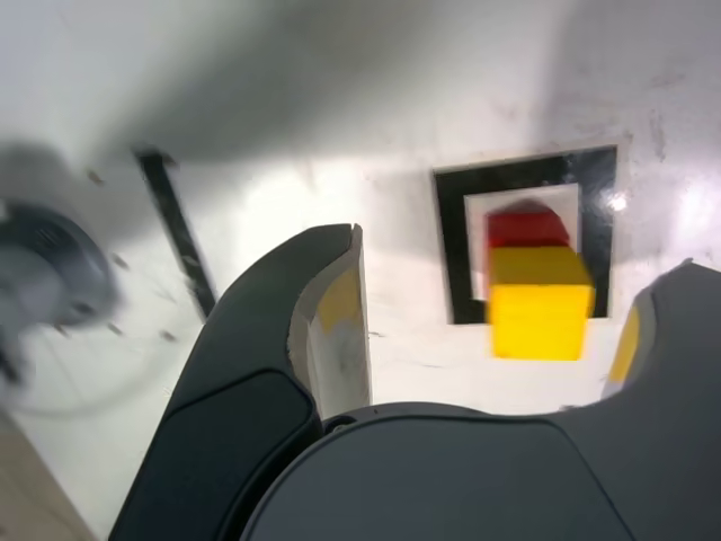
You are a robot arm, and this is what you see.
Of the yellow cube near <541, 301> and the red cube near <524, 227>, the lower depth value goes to the yellow cube.
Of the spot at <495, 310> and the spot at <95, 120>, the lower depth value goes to the spot at <495, 310>.
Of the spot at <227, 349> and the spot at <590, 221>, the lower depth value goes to the spot at <227, 349>.
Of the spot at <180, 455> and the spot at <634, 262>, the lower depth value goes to the spot at <180, 455>.
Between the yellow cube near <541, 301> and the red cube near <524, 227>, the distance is 2.3 inches.
